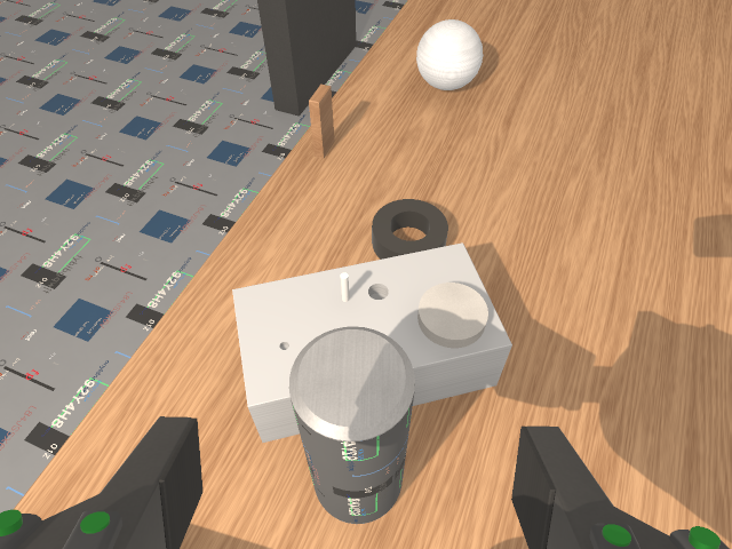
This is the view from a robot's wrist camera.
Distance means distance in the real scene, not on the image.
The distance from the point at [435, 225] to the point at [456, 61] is 20 centimetres.
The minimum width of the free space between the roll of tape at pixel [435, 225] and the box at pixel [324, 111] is 10 centimetres.
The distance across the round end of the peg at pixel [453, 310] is 4 centimetres.
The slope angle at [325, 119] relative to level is 89 deg.
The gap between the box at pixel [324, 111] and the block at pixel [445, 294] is 17 centimetres.
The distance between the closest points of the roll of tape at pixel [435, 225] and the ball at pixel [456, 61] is 16 centimetres.
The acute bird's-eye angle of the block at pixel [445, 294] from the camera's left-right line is 14 deg.
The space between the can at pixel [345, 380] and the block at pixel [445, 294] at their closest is 1 centimetre.
